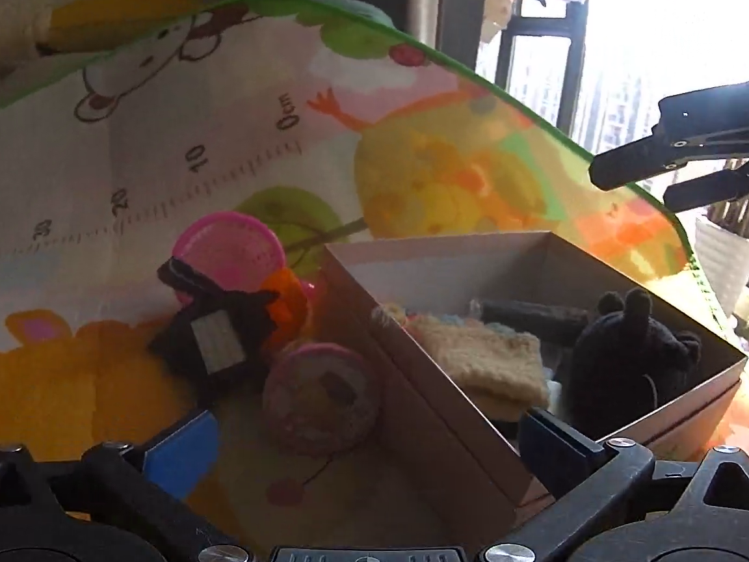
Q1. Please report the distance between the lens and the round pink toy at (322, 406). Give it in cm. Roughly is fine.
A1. About 22 cm from the camera.

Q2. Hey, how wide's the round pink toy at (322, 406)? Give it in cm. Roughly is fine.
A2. My estimate is 6 cm.

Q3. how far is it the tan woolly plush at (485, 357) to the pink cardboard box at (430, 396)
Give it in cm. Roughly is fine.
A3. They're about 7 cm apart.

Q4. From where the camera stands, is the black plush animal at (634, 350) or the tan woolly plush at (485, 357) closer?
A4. Should be the black plush animal.

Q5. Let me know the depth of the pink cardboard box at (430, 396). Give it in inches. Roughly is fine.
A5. It's about 8 in away.

